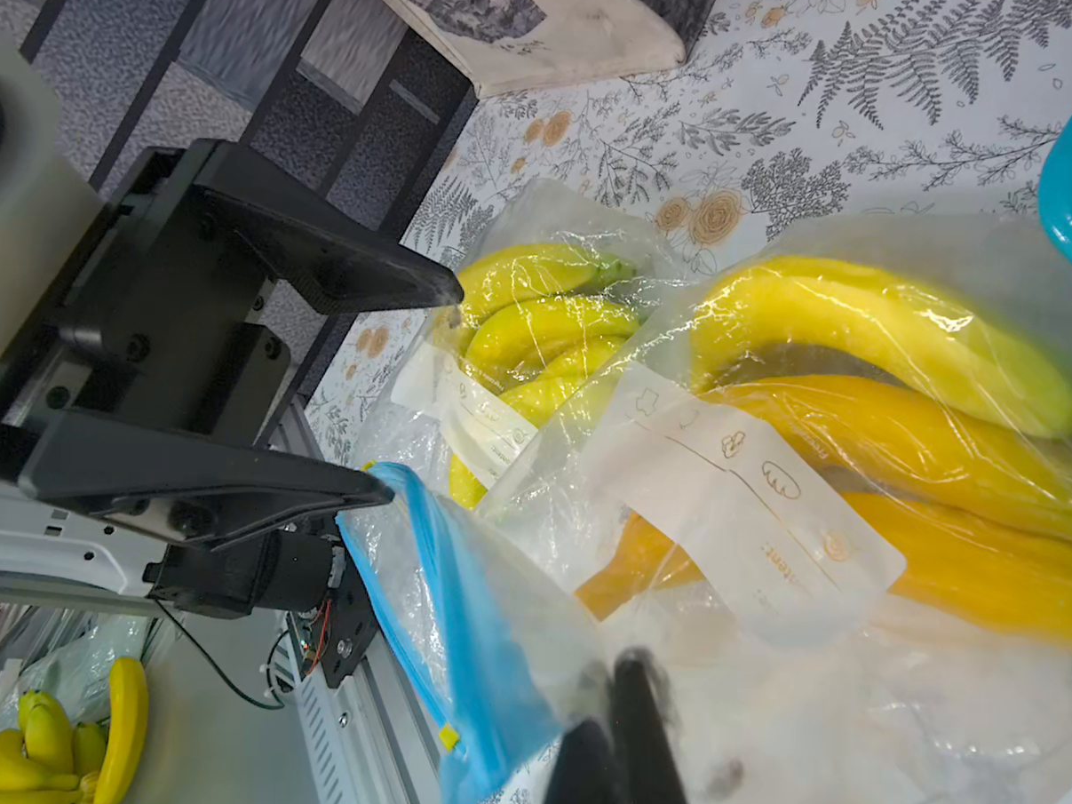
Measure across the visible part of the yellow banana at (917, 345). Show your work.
Actual span: about 14.2 cm
Edge pixels: (695, 315), (1057, 364)
Span in pixels = sqrt((1057 - 695)^2 + (364 - 315)^2) = 365 px
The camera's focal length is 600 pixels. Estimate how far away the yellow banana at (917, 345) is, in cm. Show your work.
Distance from the camera = focal length * actual span / span in pixels = 600 * 14.2 / 365 = 23.3 cm
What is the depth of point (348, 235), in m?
0.199
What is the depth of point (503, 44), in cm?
59.2
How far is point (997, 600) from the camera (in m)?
0.186
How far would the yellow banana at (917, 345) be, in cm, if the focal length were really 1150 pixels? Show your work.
Distance from the camera = focal length * actual span / span in pixels = 1150 * 14.2 / 365 = 44.7 cm
